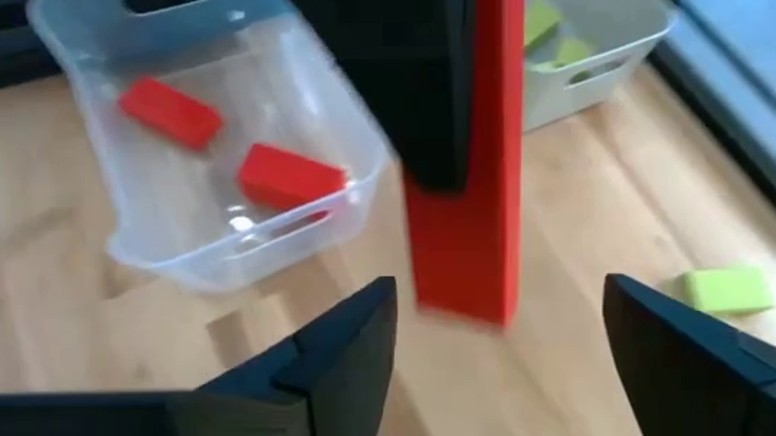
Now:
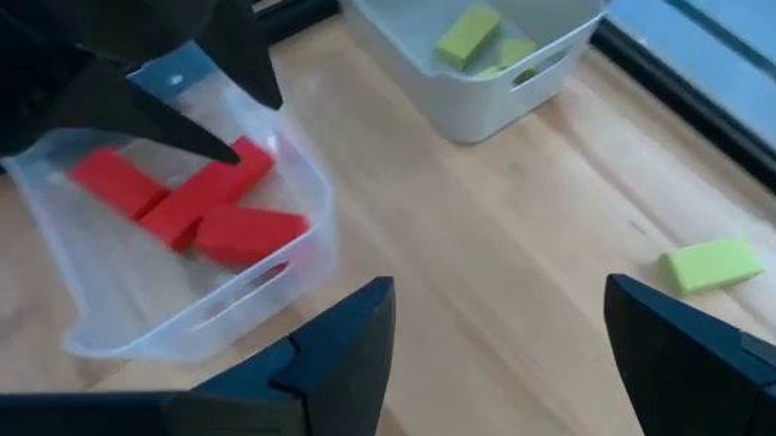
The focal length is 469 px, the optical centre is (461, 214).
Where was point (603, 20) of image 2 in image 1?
[662, 40]
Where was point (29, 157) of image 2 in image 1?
[85, 63]
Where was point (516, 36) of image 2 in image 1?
[574, 37]
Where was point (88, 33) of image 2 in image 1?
moved
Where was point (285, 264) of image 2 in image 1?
[322, 214]
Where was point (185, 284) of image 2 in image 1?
[218, 215]
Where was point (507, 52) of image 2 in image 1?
[565, 51]
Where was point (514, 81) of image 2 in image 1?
[569, 80]
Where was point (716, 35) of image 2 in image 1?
[749, 79]
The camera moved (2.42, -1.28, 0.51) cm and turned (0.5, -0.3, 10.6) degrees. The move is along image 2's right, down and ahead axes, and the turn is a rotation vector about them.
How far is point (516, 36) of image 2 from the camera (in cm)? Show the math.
Same point in image 1: (574, 37)
Lens distortion: small
With the camera's turn undone = (574, 37) rotated by (-0.5, 0.3, -10.6) degrees = (542, 24)
Disparity in x = 542 - 516 = 26 px
Pixels from centre = 542 - 461 = 81 px
Depth = (focal length · move right - pixels from centre · move ahead) / disparity = (469 · 2.42 - 81 · 0.51) / 26 = (1134.98 - 41.31) / 26 = 1093.67 / 26 = 42.1 cm
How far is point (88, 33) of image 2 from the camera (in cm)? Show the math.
Same point in image 1: it moved, so can't triangulate
Depth by eye ≈ 9.4 cm
